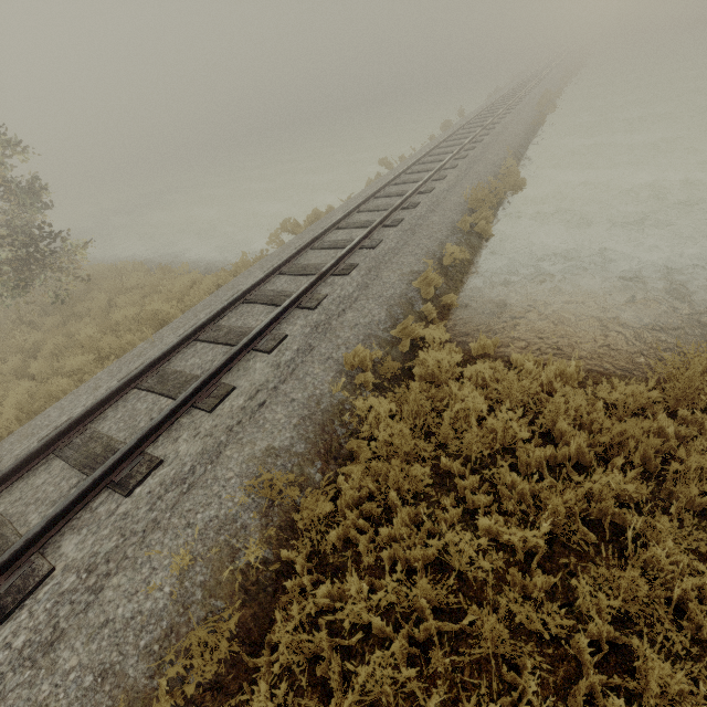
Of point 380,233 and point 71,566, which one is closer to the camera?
point 71,566

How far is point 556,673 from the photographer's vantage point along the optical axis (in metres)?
2.80

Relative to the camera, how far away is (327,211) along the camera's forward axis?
14492 mm

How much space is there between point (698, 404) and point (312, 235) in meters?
9.35

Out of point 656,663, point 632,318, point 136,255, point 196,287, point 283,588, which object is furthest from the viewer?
point 136,255

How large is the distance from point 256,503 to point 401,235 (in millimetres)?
7371

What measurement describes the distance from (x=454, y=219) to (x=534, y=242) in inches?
84.4

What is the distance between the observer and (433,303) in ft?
23.4

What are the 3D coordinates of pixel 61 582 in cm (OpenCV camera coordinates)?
(-297, 233, 359)

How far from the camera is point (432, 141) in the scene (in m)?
19.5

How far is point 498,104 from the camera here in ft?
78.8

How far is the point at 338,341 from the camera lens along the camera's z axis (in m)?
6.16

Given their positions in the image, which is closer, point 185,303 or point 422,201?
point 185,303

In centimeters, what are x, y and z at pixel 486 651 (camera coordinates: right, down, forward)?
(109, 244, 289)

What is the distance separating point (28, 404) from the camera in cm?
748

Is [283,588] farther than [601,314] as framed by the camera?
No

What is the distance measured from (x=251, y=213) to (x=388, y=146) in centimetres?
1594

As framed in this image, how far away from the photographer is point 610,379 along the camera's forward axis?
16.2 feet

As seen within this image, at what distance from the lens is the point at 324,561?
12.6 feet

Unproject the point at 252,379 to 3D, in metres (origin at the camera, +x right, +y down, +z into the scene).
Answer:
(-1.60, 0.41, 5.59)

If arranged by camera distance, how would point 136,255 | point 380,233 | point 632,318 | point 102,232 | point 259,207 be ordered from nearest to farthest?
point 632,318
point 380,233
point 136,255
point 259,207
point 102,232
